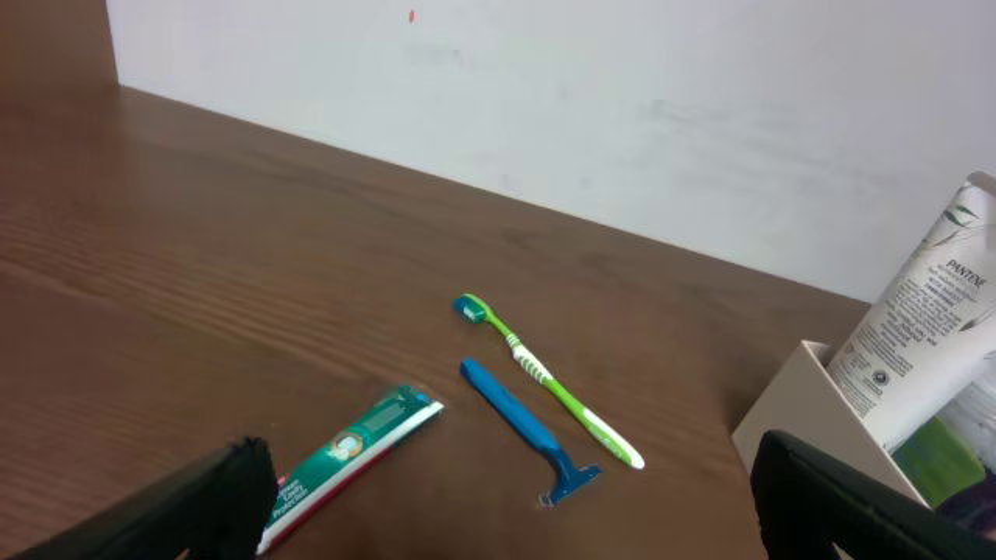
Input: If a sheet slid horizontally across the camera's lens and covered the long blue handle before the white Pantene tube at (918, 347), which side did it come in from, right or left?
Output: Left
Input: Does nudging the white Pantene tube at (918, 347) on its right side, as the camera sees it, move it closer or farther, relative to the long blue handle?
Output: Closer
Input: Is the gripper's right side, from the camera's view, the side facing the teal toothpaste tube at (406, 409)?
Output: No
